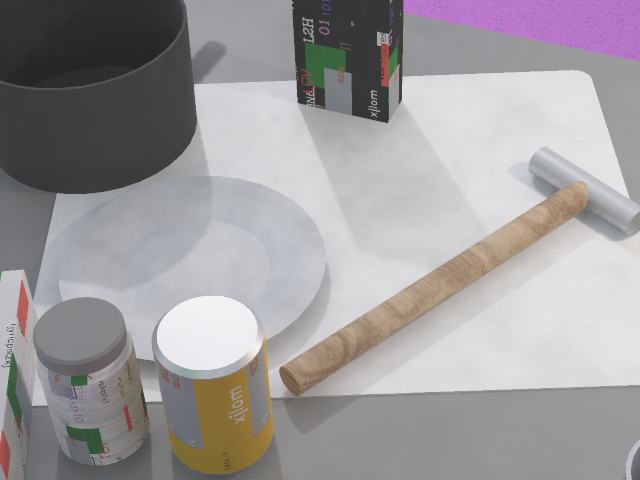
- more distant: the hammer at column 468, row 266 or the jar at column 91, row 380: the hammer
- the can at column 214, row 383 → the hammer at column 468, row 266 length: 26.7 cm
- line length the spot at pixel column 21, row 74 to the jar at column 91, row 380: 47.6 cm
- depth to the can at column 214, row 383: 75.7 cm
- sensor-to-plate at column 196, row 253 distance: 98.6 cm
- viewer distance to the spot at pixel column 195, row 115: 111.2 cm
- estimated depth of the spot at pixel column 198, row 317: 78.7 cm
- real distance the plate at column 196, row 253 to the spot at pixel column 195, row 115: 18.0 cm
